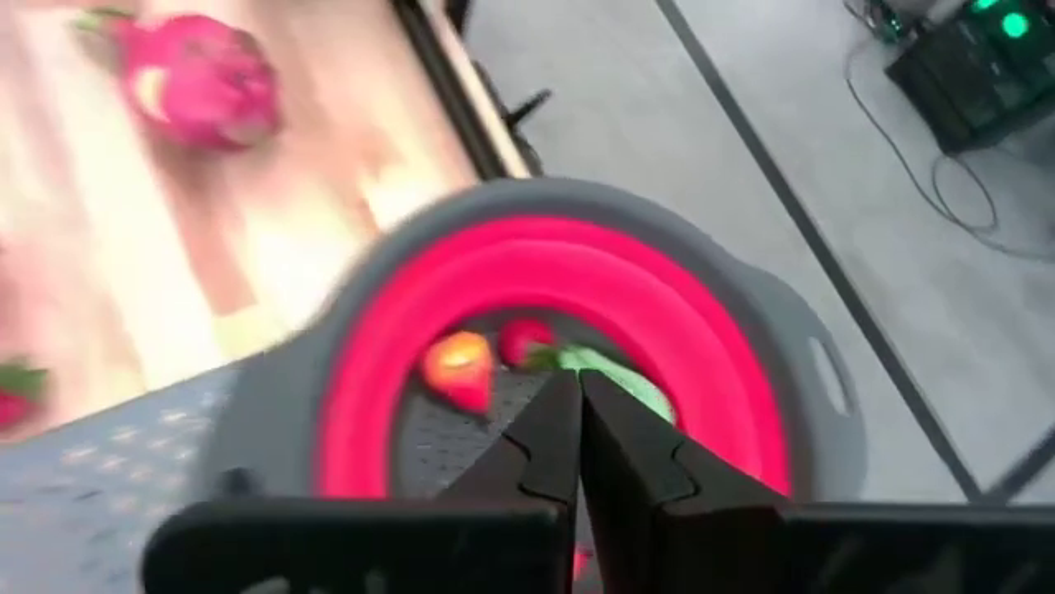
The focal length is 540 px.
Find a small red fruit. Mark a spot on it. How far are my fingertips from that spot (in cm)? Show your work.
Where the fingertips would meet: at (580, 392), depth ≈ 10.9 cm
Small red fruit: at (525, 335), depth ≈ 25.8 cm
Forward = object depth − fingertip depth = 25.8 − 10.9 = 14.9 cm
Right of the fingertips ≈ -1.2 cm
Down from the fingertips ≈ -0.2 cm
Total distance = √(forward² + right² + down²) = √(14.9² + (-1.2)² + (-0.2)²) = 14.9 cm
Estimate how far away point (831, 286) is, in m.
1.695
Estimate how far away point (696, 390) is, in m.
0.248
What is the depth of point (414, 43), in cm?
47.6
